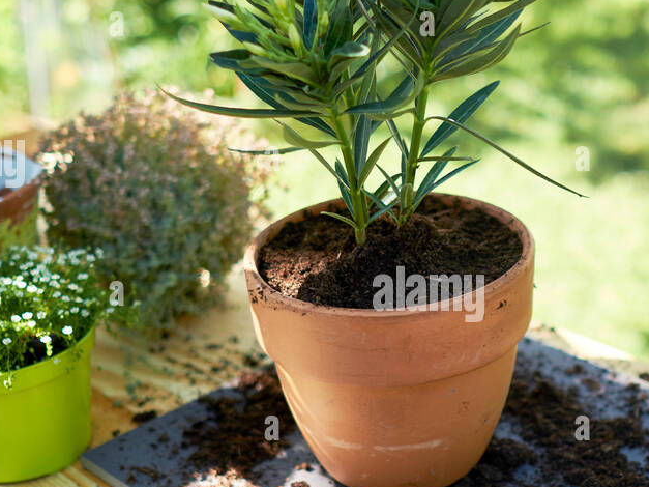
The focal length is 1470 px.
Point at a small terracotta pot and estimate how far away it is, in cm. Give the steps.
Location: (396, 371)
Edge pixels: (278, 371), (512, 369)
Size in the image = √((512 - 278)² + (371 - 369)²) = 234 px
Physical size ≈ 12.3 cm
Depth = focal length × physical size / size in the image = 1470 × 12.3 / 234 = 77.3 cm
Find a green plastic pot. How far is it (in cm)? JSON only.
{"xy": [17, 418], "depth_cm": 81.3}
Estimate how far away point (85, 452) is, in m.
0.856
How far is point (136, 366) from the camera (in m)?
0.951
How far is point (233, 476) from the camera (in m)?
0.832
